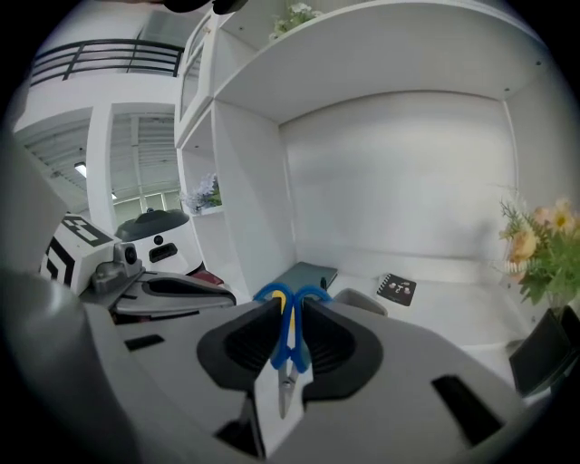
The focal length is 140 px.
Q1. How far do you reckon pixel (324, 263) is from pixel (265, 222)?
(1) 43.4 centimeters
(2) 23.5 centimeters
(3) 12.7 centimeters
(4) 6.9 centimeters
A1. 2

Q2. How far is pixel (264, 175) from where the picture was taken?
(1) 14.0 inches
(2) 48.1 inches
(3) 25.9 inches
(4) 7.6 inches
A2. 1

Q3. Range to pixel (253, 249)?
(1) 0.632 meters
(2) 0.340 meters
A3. 2

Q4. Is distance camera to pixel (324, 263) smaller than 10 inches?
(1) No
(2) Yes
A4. 1

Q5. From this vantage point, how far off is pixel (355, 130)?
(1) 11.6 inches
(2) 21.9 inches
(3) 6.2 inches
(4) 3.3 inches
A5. 1

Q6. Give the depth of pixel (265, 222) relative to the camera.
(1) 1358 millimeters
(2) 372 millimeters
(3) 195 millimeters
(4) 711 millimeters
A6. 2

